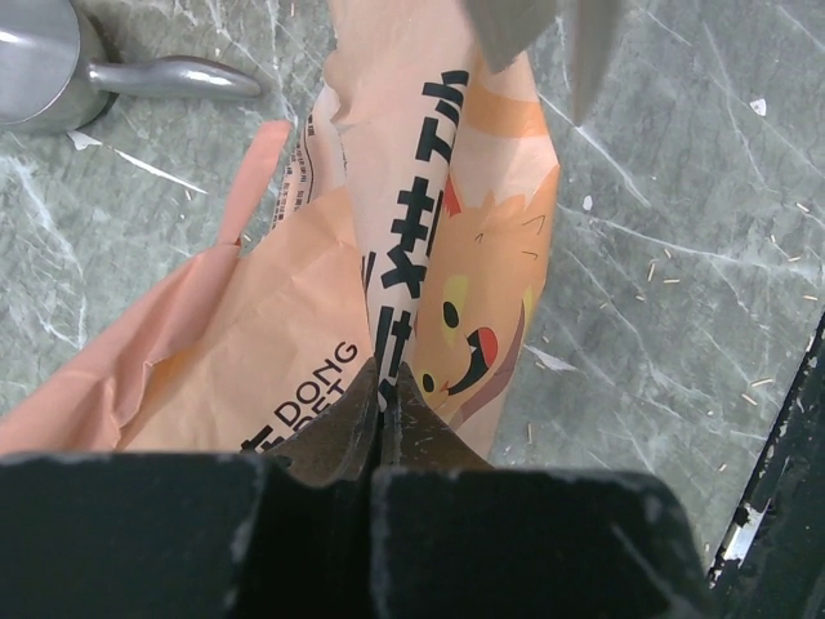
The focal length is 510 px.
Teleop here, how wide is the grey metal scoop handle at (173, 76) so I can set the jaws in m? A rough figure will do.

0.02 metres

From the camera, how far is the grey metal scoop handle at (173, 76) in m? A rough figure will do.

0.25 metres

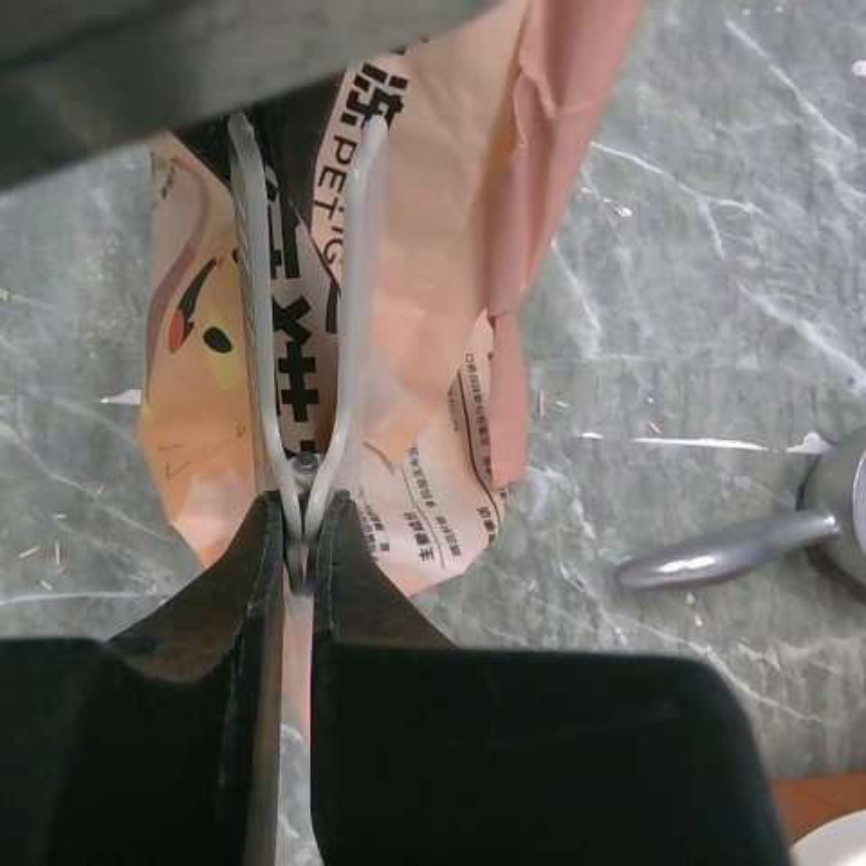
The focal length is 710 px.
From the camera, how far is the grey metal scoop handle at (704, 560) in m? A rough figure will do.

0.26 metres

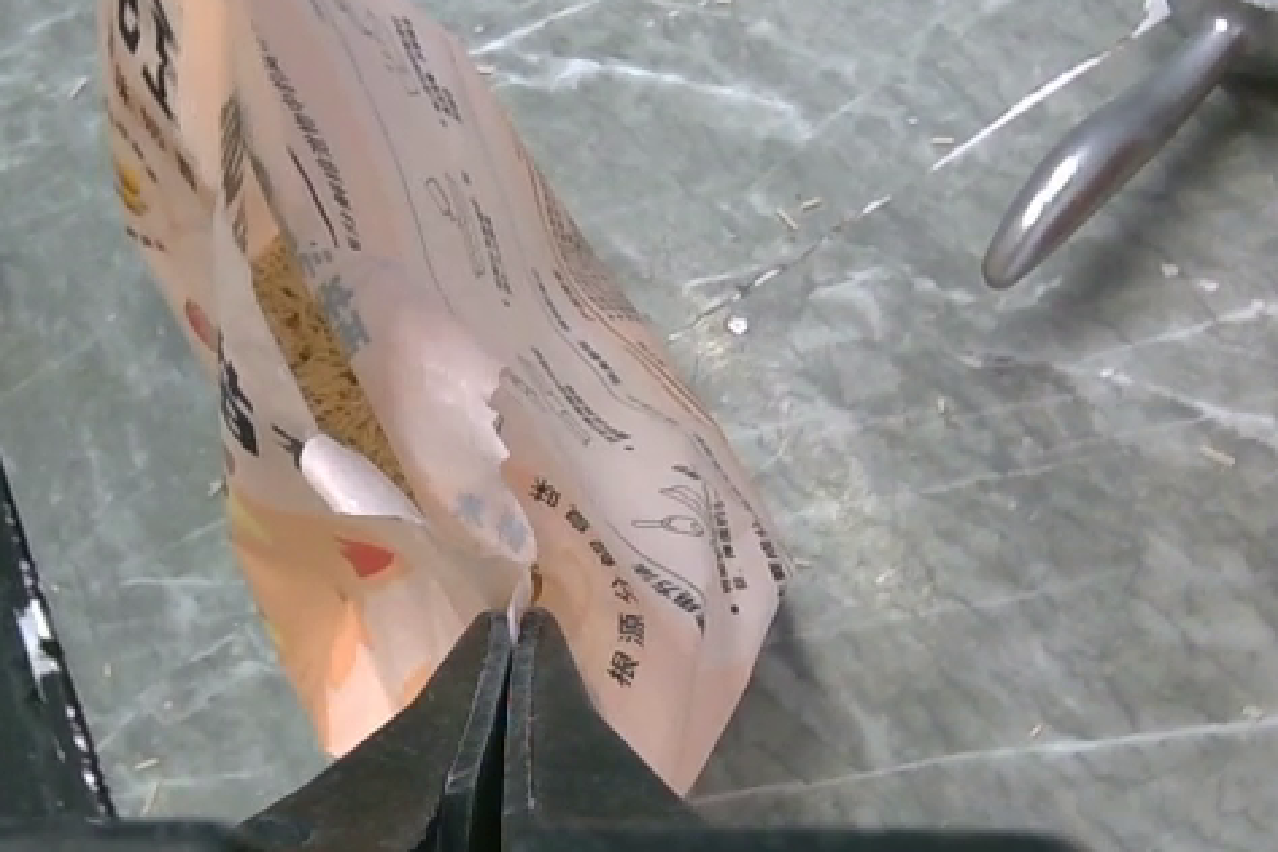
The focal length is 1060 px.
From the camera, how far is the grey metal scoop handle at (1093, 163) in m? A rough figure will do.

0.26 metres

